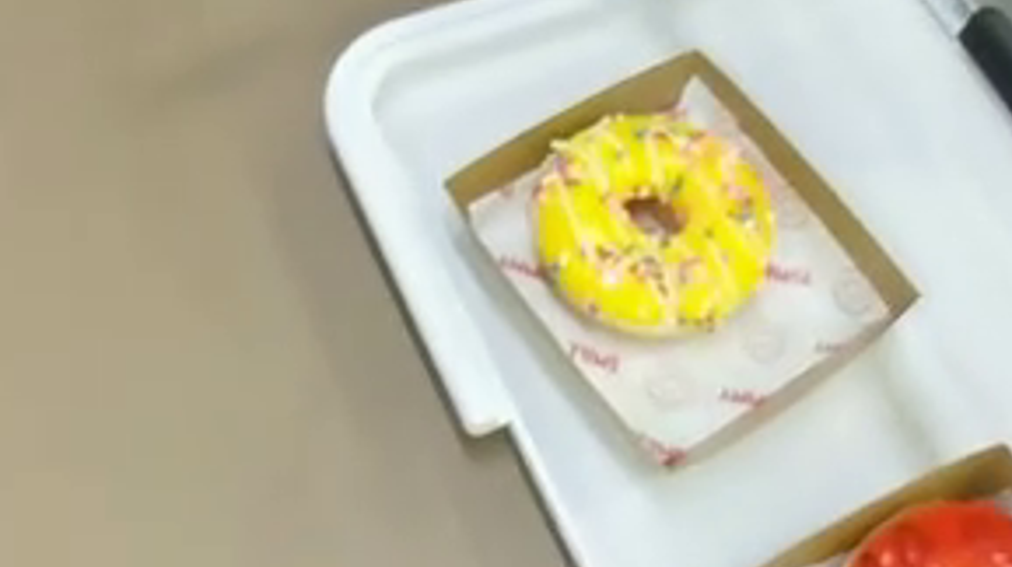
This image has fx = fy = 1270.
(1) For a two-finger grasp, how wide is the yellow donut at (656, 229), in inches? Reply in plain English.
Solution: 4 inches or so.
(2) Quick one: depth of the brown card box at (992, 474), in inches? Reply in plain English.
Solution: About 18 inches from the camera.
(3) Depth reading at the red-glazed donut at (975, 561), in inches? Reply in plain English.
Solution: Somewhere near 17 inches.
